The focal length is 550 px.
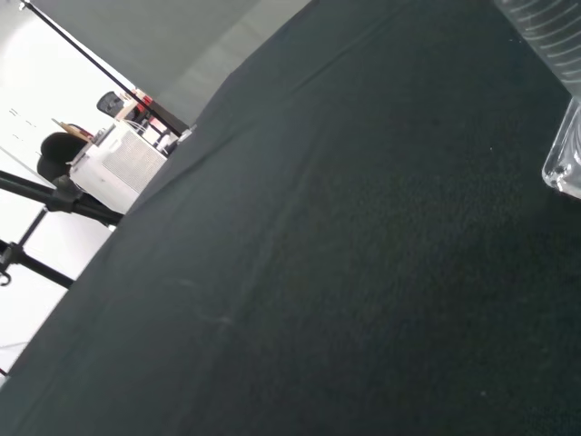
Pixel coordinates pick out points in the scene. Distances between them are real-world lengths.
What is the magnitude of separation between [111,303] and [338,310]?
0.326 m

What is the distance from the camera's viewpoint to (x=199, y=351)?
0.270 metres

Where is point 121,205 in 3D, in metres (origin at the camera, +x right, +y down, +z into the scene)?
(-0.825, -0.063, 2.671)

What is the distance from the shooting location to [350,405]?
0.163m

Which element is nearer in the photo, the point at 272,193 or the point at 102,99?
the point at 272,193

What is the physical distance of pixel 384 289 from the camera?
0.617 ft

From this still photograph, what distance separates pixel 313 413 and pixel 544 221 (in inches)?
3.50

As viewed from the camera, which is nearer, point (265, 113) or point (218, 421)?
point (218, 421)

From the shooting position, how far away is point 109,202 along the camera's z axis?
2.662 m

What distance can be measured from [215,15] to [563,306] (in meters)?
2.083

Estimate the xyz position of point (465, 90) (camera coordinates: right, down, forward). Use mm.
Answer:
(75, -56, 243)

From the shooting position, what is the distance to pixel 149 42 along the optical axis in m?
2.290

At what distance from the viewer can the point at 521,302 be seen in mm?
141

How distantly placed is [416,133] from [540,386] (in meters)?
0.150

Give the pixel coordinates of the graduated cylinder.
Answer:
(554, 54)

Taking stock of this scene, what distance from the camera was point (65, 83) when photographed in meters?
5.696

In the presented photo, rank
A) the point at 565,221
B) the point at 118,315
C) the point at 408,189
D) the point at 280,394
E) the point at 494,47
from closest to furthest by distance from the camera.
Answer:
the point at 565,221
the point at 280,394
the point at 408,189
the point at 494,47
the point at 118,315

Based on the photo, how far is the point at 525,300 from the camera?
14.0 cm
